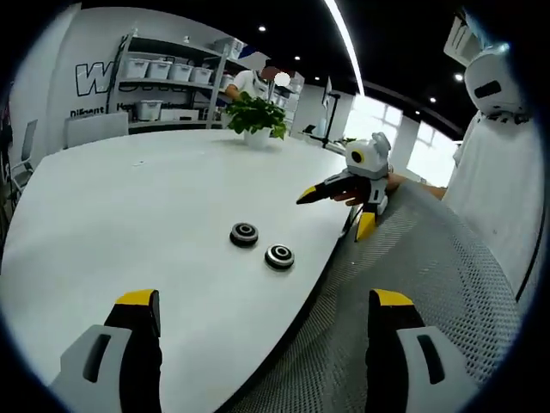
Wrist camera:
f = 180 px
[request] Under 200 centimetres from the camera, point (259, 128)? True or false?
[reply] true
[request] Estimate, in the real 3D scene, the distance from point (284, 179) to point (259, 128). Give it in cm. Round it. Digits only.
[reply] 44
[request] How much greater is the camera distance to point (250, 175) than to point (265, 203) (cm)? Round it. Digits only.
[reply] 16
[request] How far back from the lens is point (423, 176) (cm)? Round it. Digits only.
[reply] 394
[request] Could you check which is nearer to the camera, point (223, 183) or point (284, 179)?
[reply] point (223, 183)
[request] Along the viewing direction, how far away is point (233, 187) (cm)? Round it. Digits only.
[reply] 48
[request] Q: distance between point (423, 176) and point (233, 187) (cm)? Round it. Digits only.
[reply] 582
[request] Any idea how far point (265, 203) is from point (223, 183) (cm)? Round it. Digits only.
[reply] 14
